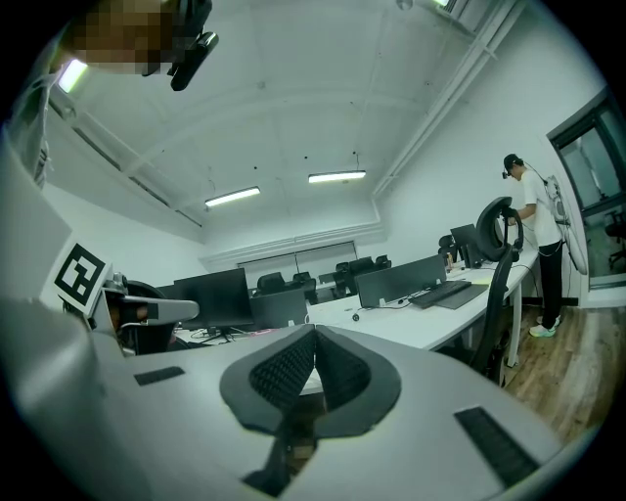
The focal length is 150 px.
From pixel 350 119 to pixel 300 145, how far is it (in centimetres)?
102.5

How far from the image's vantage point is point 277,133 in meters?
2.127

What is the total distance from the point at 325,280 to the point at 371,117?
3.777 meters

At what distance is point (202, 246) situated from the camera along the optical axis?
3.803 m

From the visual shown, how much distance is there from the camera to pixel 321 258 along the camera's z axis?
4335 mm

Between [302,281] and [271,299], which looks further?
[302,281]

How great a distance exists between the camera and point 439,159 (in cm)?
181.8

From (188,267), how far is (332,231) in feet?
12.766

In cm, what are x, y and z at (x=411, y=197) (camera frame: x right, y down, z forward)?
(207.1, -116.4, 276.0)

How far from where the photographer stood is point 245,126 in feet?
6.069

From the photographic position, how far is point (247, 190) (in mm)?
2593

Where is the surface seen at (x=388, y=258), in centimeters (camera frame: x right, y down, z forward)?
(218.4, 23.1, 412.1)

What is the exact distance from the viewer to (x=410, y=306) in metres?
0.792

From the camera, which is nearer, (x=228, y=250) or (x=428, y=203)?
(x=428, y=203)

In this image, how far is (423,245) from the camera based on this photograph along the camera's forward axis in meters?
2.699

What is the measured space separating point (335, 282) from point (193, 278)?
284.1cm

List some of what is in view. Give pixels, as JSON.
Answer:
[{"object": "person", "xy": [545, 225]}]

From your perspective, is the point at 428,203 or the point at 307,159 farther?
the point at 307,159
